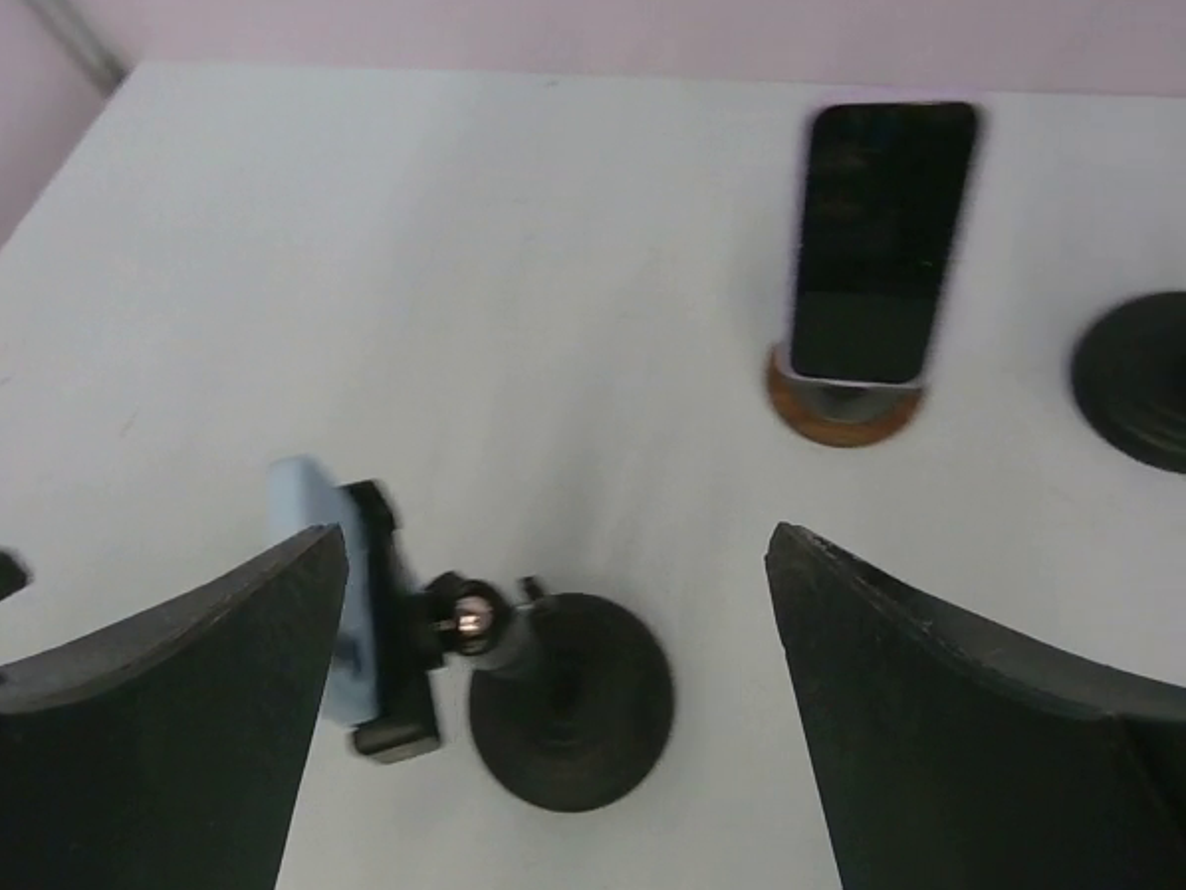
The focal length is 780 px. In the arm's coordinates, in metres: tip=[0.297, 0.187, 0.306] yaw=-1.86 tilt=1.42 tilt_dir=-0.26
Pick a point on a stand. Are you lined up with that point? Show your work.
Stand: at (572, 702)
Spot straight below the gripper: (687, 767)
Offset right in the picture ≈ -0.057 m
Offset up in the picture ≈ 0.032 m
Picture right, in the arm's axes = (cos(yaw), sin(yaw)) = (cos(-1.86), sin(-1.86)) = (-0.285, -0.958)
Picture up, in the arm's axes = (-sin(yaw), cos(yaw)) = (0.958, -0.285)
Move = offset right · picture right + offset up · picture up = -0.057 · (-0.285, -0.958) + 0.032 · (0.958, -0.285) = (0.047, 0.045) m
Target = tip + move = (0.297, 0.187) + (0.047, 0.045) = (0.344, 0.232) m
Length of the move = √(0.047² + 0.045²) = 0.065 m
Lined up (within 0.02 m)? 0.065 ≥ 0.02, so no
